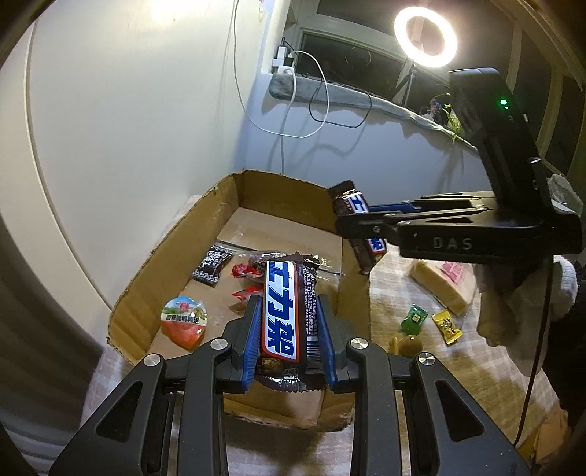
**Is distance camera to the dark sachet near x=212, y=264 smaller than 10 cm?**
No

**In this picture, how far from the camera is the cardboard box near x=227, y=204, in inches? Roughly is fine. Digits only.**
11

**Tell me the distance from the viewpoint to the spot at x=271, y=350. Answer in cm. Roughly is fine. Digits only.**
9

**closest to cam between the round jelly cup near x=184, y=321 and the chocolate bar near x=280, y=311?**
chocolate bar

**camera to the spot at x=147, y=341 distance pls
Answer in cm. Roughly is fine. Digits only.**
15

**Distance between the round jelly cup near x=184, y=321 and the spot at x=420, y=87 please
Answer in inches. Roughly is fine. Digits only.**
63

